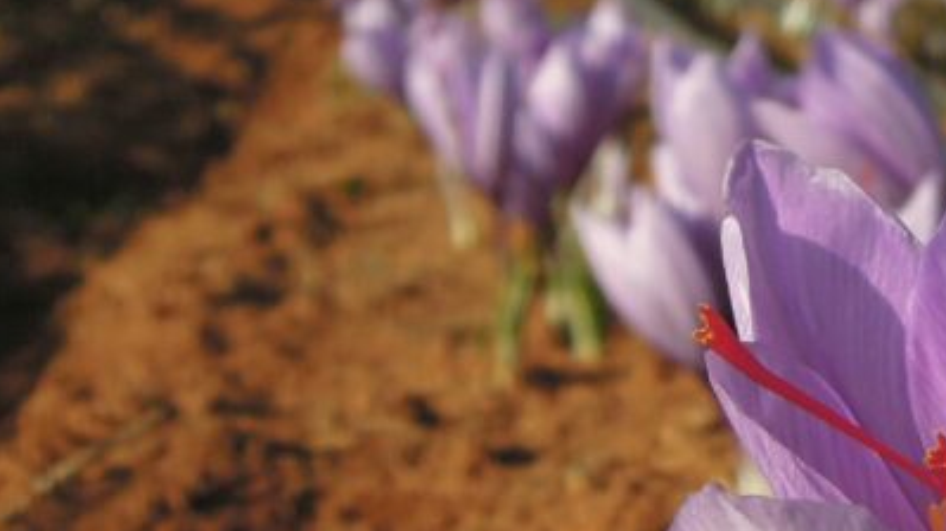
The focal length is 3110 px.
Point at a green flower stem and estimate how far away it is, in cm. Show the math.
Position in the image: (515, 306)
Edges: (501, 385), (529, 233)
Size in the image = sqrt((529 - 501)**2 + (385 - 233)**2) = 155 px
Physical size ~ 3.0 cm
Depth = focal length * physical size / size in the image = 3110 * 3.0 / 155 = 60.2 cm
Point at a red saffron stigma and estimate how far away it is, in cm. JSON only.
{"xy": [762, 373], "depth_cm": 26.1}
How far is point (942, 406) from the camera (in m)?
0.27
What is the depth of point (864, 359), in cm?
27.2
